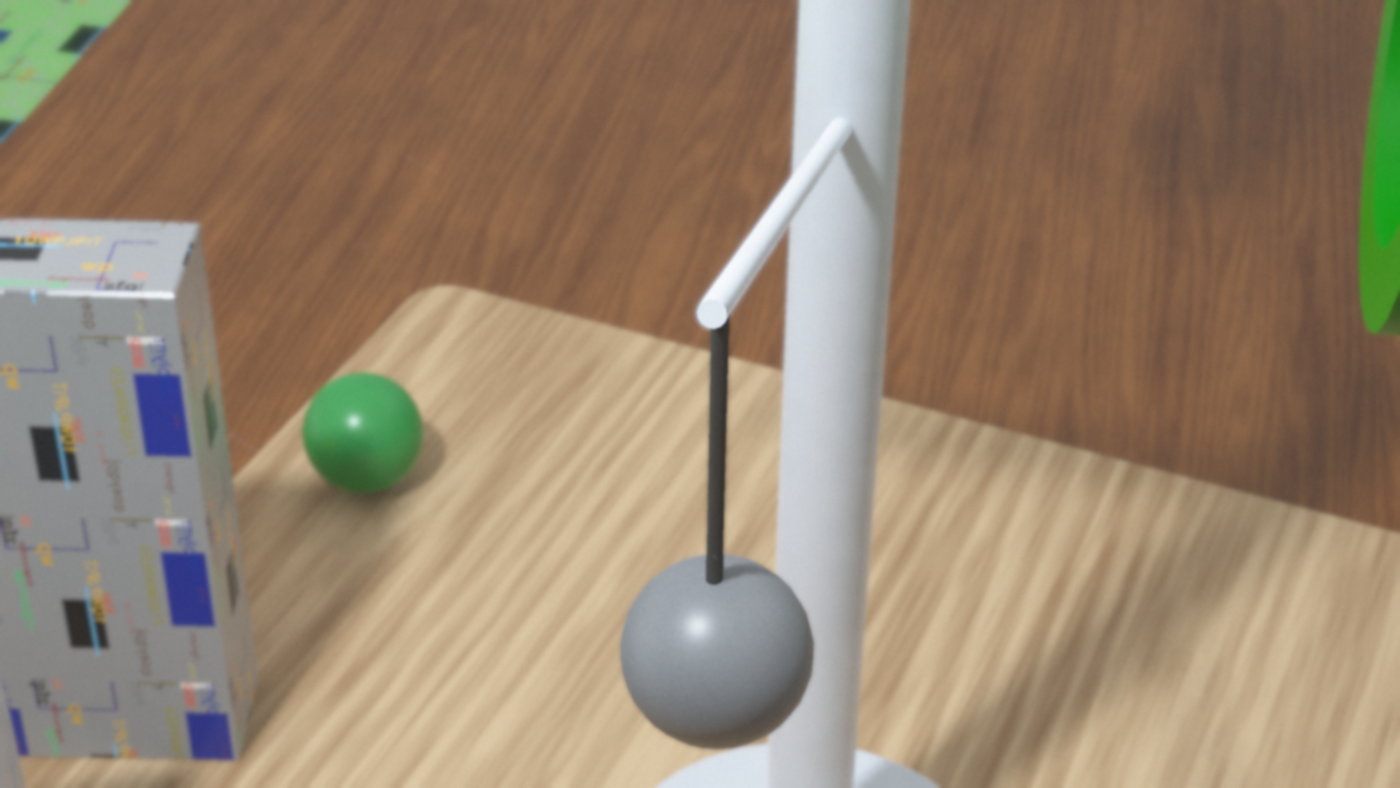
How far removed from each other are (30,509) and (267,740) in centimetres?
12.0

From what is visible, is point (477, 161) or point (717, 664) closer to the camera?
point (717, 664)

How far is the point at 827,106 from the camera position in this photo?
55.1 centimetres

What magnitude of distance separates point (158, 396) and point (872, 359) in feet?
0.721

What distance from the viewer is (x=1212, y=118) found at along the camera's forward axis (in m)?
1.127

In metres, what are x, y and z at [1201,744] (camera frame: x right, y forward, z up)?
(0.165, 0.788, -0.115)

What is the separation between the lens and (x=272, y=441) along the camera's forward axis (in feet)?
2.999

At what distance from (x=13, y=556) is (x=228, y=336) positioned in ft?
0.841

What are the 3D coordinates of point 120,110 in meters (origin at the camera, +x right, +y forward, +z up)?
(-0.271, 1.119, 0.132)

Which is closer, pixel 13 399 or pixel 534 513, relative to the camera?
pixel 13 399

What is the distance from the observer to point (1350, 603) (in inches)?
33.33

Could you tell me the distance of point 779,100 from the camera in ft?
3.725

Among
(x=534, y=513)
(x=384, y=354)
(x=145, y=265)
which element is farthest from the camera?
(x=384, y=354)

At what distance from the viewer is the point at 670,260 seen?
102.1 centimetres

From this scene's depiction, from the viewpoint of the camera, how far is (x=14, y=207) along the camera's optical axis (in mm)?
1049

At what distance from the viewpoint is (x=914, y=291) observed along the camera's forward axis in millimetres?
1005

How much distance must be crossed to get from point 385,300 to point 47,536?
11.51 inches

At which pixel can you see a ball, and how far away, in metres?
(717, 653), 0.432 metres
